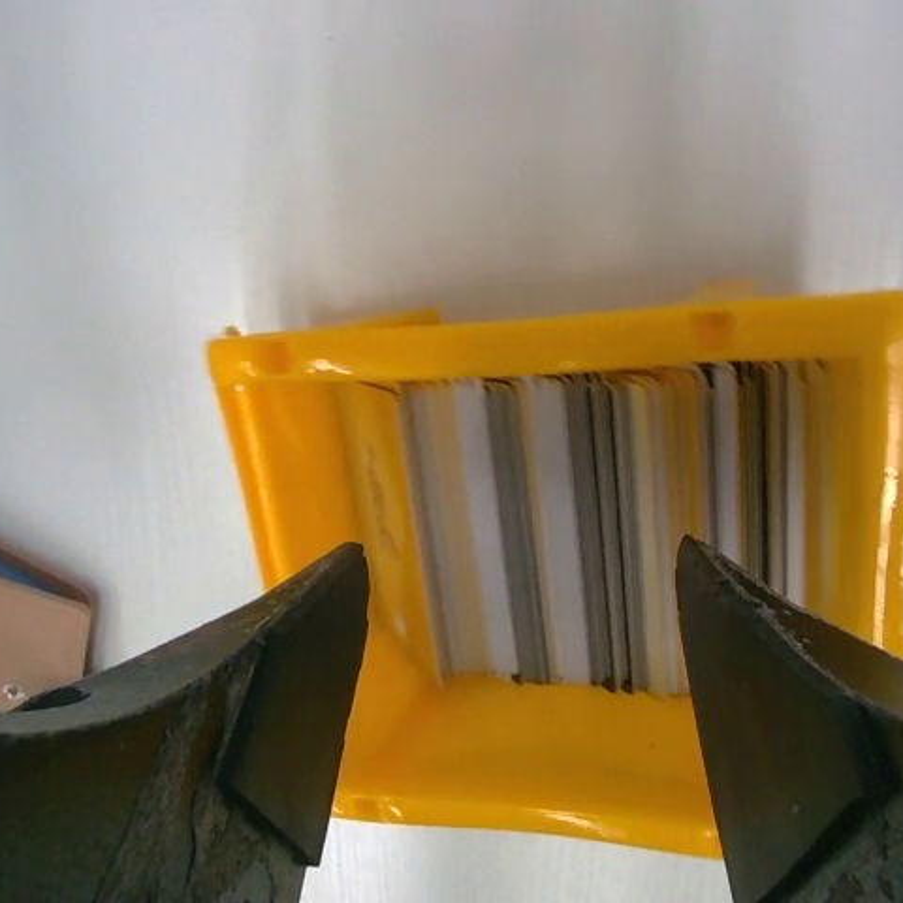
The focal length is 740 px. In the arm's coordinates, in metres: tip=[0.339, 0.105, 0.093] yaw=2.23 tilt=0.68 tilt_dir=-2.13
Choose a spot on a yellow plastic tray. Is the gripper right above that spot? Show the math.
Yellow plastic tray: at (473, 751)
Where the gripper would land: (568, 498)
Error right in the image ≈ -0.021 m
Error up in the image ≈ -0.068 m
Image right, in the arm's axes = (cos(yaw), sin(yaw)) = (cos(2.23), sin(2.23)) = (-0.612, 0.790)
Image up, in the arm's axes = (-sin(yaw), cos(yaw)) = (-0.790, -0.612)
Move = error right * image right + error up * image up = -0.021 * (-0.612, 0.790) + (-0.068) * (-0.790, -0.612) = (0.067, 0.025) m
Goal = tip + move = (0.339, 0.105) + (0.067, 0.025) = (0.406, 0.130) m
Distance to move = sqrt(0.067^2 + 0.025^2) = 0.072 m
Lined up (within 0.02 m)? 0.072 >= 0.02, so no
